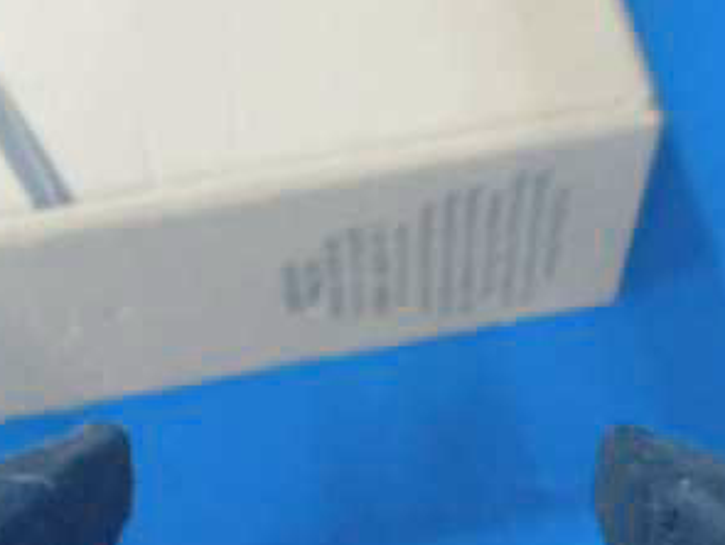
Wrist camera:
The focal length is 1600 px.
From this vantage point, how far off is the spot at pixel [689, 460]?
I'd estimate 5.3 in.
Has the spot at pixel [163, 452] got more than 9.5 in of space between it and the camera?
Yes
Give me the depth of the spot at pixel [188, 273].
It's 13.3 in away.
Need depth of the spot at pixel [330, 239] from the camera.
Estimated at 13.3 in.
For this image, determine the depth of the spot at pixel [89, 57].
13.3 in from the camera.
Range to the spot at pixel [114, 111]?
Maybe 13.0 in.
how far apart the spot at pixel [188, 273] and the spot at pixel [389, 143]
Looks like 2.0 in.
